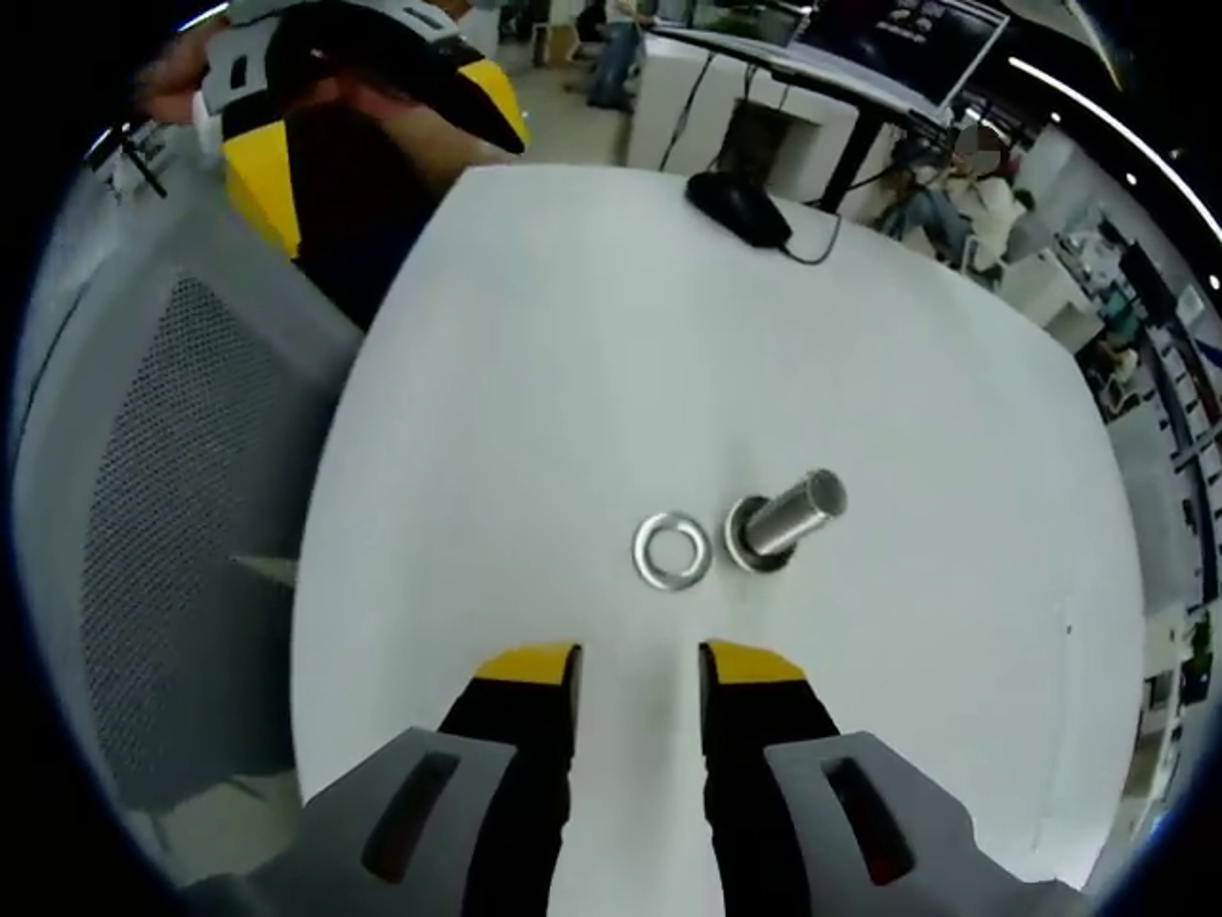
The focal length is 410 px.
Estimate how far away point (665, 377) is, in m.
0.221
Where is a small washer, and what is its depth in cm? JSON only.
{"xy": [669, 581], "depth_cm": 17.2}
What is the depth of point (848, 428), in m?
0.224
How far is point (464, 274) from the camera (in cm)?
24.2
